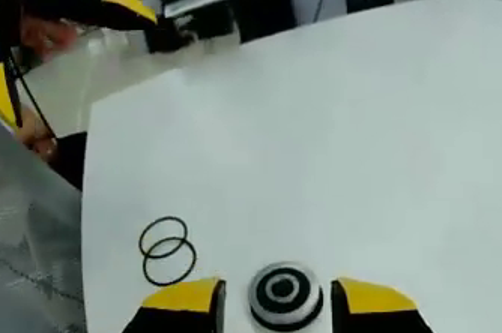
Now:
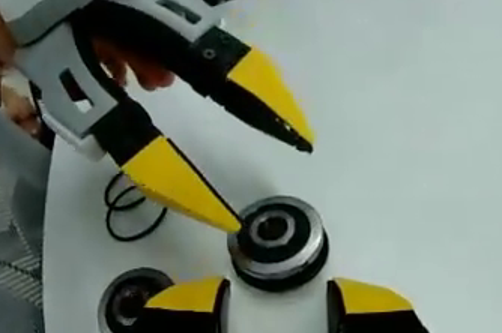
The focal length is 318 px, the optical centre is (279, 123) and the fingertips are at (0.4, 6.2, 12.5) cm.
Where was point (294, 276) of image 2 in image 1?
[298, 323]
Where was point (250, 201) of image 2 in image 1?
[263, 256]
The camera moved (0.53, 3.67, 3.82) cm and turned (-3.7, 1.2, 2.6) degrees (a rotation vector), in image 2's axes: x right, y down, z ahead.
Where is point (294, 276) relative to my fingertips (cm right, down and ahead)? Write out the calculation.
Same point in image 1: (298, 323)
Lens distortion: too large to triangulate
Depth by eye: about 11.4 cm
Right of the camera: about 0.6 cm
Down from the camera: about 6.0 cm
From the fingertips = (right, down, depth) - fingertips = (0.6, 6.0, 11.4) - (0.4, 6.2, 12.5) = (0.2, -0.2, -1.1) cm
Between the fingers? yes
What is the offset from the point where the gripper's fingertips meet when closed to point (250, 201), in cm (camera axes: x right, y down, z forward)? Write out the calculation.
Same point in image 1: (263, 256)
Lens distortion: too large to triangulate
Depth by eye: about 16.8 cm
Right of the camera = (x - centre x) * depth / focal length = (250 - 279) * 16.8 / 318 = -1.5 cm
Down from the camera = (y - centre y) * depth / focal length = (201 - 123) * 16.8 / 318 = 4.1 cm
From the fingertips = (right, down, depth) - fingertips = (-1.5, 4.1, 16.8) - (0.4, 6.2, 12.5) = (-1.9, -2.1, 4.3) cm
Between the fingers? no
